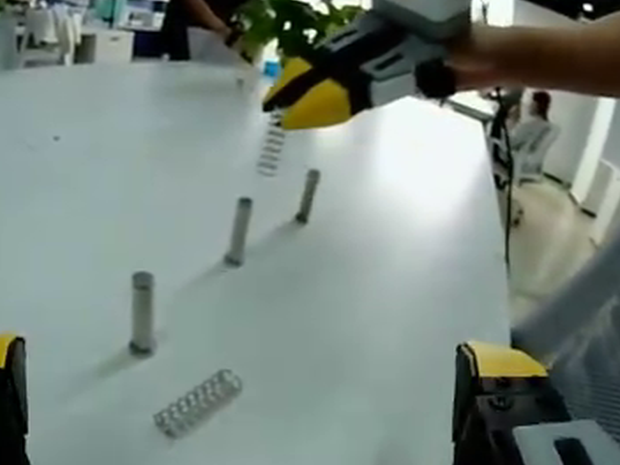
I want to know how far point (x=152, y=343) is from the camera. 21.1 centimetres
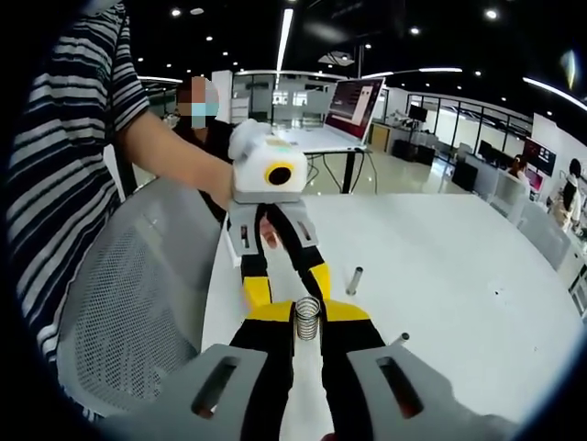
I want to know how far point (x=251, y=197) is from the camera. 19.3 centimetres
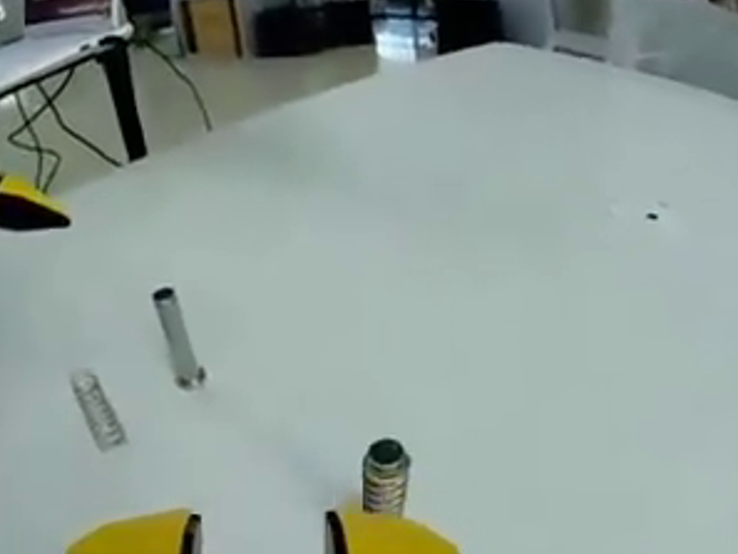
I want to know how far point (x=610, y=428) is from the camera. 23.1 centimetres
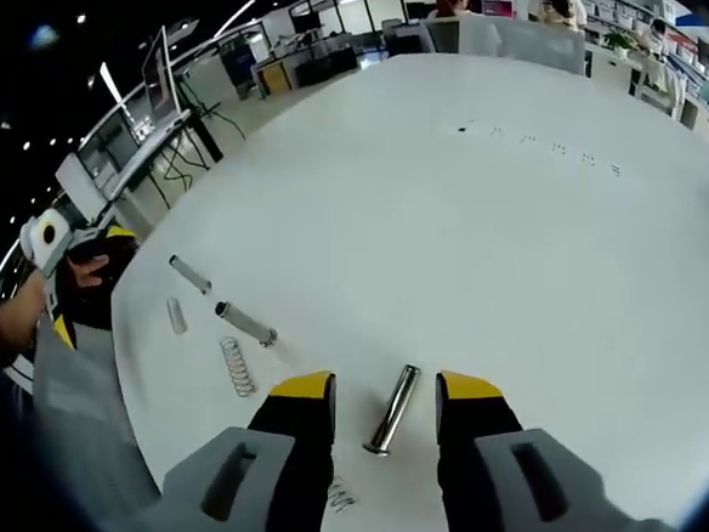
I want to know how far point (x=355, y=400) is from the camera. 14.8 centimetres
